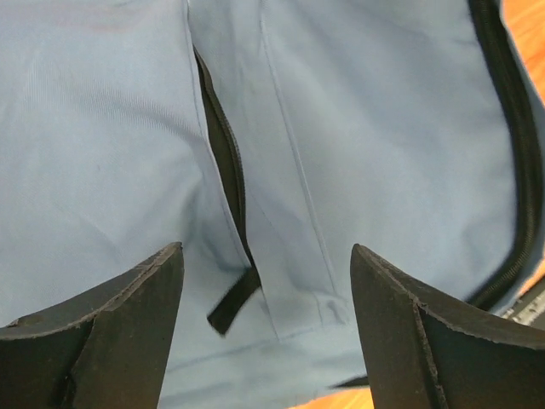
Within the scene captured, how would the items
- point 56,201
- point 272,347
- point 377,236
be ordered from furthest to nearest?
point 377,236 → point 272,347 → point 56,201

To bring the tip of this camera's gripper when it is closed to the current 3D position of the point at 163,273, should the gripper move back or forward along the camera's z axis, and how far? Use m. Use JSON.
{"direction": "back", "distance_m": 0.032}

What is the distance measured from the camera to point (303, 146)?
0.774 feet

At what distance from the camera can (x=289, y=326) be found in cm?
22.4

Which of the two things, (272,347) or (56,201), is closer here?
(56,201)

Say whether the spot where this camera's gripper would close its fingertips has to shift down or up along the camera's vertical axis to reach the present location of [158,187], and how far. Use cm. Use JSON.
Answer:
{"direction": "up", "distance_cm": 2.8}

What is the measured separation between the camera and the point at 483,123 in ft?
0.925

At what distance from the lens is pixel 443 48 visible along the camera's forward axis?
0.279 meters

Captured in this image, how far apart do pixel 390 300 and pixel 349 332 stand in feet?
0.474

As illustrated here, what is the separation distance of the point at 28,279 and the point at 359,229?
0.200 metres

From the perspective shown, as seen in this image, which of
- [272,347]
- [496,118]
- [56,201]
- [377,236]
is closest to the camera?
[56,201]

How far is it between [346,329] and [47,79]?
228mm

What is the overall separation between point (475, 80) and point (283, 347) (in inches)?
9.63

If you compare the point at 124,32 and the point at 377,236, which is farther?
the point at 377,236

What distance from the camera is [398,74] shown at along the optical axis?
0.862ft

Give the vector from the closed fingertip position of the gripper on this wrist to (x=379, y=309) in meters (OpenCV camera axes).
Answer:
(0.035, 0.013, -0.039)

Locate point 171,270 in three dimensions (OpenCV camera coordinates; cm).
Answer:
(-3.5, 2.3, 12.7)

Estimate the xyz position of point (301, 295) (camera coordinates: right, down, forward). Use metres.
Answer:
(0.018, 0.057, 0.230)

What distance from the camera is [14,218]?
19.9 centimetres

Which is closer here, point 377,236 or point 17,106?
point 17,106

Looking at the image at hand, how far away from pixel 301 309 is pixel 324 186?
3.15 inches

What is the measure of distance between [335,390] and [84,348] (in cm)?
19.7

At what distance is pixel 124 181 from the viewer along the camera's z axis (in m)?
0.199

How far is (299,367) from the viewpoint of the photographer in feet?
0.733

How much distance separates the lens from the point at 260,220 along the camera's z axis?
228 millimetres

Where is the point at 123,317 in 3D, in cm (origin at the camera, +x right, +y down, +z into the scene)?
(-3.5, 2.6, 8.5)

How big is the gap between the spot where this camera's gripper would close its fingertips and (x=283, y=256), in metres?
0.082
